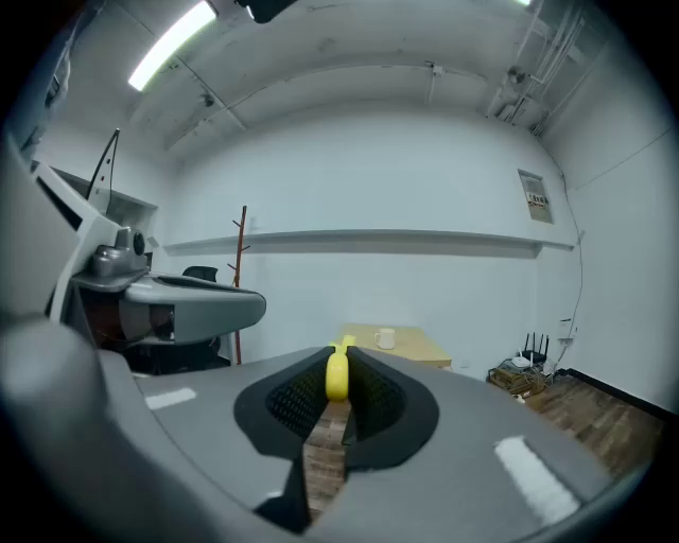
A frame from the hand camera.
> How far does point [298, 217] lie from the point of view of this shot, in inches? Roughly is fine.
50 inches
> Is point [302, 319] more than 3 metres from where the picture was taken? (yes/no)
no
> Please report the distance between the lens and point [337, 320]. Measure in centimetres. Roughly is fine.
129 centimetres
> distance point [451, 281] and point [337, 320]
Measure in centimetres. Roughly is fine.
98 centimetres
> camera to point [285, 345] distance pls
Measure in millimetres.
1374 millimetres
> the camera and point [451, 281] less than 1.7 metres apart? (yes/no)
yes
